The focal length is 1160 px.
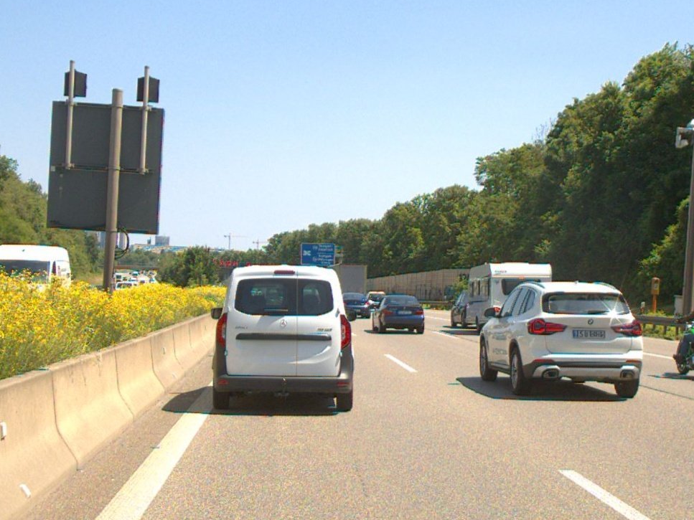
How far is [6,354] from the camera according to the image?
350 inches

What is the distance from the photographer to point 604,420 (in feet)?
45.8

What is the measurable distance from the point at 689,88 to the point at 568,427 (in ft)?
220

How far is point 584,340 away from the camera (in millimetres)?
16594

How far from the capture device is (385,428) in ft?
42.5

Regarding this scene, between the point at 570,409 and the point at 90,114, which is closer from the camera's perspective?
the point at 570,409

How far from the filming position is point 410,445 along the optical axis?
11468 mm

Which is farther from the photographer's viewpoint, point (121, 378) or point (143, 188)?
point (143, 188)

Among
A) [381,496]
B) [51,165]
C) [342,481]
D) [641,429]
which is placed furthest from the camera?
[51,165]

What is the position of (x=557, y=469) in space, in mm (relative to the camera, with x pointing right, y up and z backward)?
(1838, -1753, -10135)

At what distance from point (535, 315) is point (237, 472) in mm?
8439

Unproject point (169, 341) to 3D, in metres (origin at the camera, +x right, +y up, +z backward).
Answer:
(-2.91, -1.26, -18.81)

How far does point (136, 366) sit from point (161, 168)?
534cm

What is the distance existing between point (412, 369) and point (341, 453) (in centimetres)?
1215

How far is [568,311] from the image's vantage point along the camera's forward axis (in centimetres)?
1671

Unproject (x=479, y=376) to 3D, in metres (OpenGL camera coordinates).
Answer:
(2.37, -2.00, -20.81)

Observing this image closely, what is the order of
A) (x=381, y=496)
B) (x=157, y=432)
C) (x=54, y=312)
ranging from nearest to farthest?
(x=381, y=496)
(x=54, y=312)
(x=157, y=432)

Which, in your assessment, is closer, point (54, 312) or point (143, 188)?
point (54, 312)

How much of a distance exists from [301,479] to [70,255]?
30.8 m

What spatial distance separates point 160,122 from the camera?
62.7ft

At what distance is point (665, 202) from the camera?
253ft

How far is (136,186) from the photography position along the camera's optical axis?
1905 centimetres

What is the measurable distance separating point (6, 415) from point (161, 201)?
37.9ft
